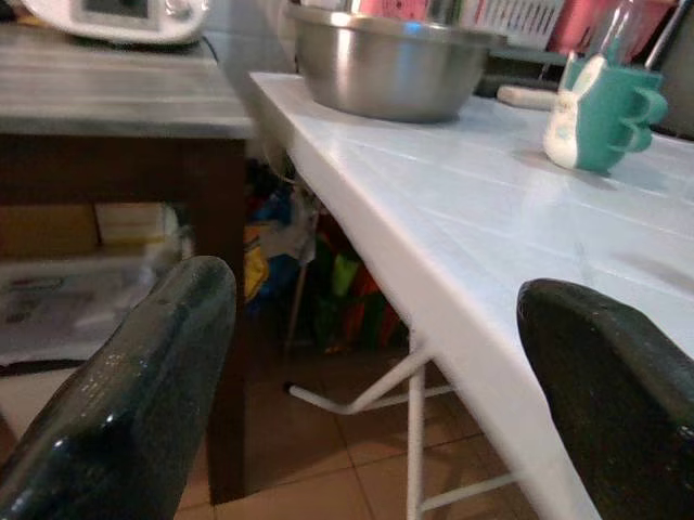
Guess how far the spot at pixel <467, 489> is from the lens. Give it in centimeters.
77.7 centimeters
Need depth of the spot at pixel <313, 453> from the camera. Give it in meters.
0.953 meters
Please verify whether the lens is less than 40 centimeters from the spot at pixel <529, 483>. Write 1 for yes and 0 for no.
1
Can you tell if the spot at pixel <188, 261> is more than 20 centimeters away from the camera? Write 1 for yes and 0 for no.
0
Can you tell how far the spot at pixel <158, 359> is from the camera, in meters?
0.063 meters
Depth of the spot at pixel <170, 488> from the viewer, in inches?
2.7 inches
